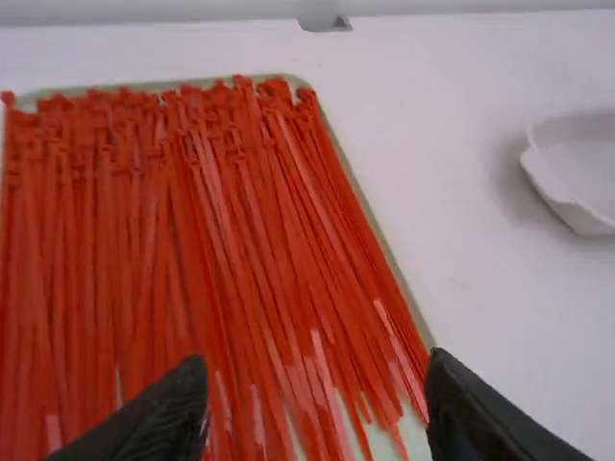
Prompt: Measure the sideways offset of the pale green flat tray seen at <416, 312> from the jaws.
(1) 2.8 in to the right (2) 2.8 in to the left
Response: 1

Prompt: How far forward is the pale green flat tray seen at <416, 312>, measured from the fingertips along where the gripper points?
(1) 5.7 in (2) 8.7 in (3) 13.3 in
Response: 1

